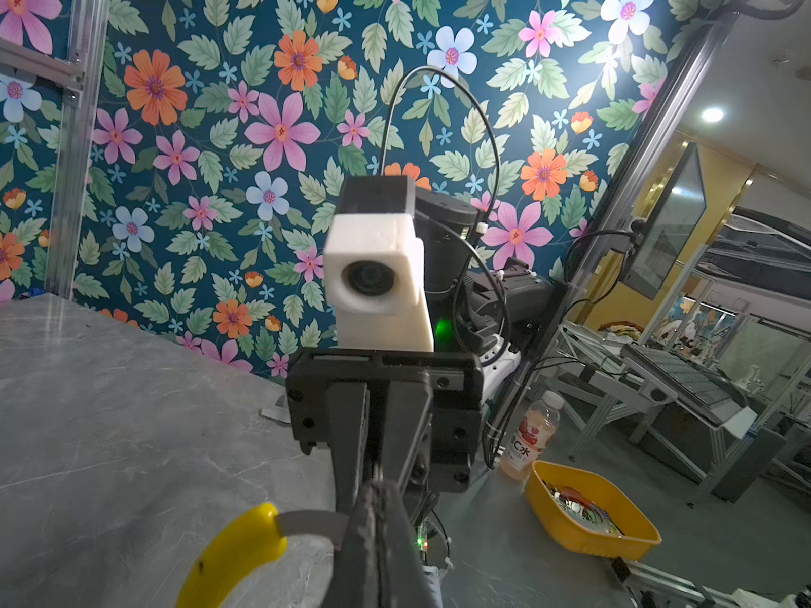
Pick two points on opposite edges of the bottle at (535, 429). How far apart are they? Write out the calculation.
Real size ≈ 19.8 cm
Edges: (508, 476), (557, 394)
Size in pixels = √((557 - 508)² + (476 - 394)²) = 96 px
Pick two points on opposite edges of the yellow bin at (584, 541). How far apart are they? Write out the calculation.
Real size ≈ 25.8 cm
Edges: (528, 498), (657, 530)
Size in pixels = √((657 - 528)² + (530 - 498)²) = 133 px
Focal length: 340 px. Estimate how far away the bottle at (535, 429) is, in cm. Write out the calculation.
Depth = focal length × real size / size in pixels = 340 × 19.8 / 96 = 70.1 cm
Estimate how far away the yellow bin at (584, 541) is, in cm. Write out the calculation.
Depth = focal length × real size / size in pixels = 340 × 25.8 / 133 = 66.0 cm
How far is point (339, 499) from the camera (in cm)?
12.7
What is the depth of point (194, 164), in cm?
68.3
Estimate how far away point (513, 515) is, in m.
0.653
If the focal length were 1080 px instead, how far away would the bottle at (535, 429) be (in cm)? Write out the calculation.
Depth = focal length × real size / size in pixels = 1080 × 19.8 / 96 = 222.8 cm
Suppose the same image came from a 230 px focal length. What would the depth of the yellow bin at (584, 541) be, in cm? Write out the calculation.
Depth = focal length × real size / size in pixels = 230 × 25.8 / 133 = 44.6 cm
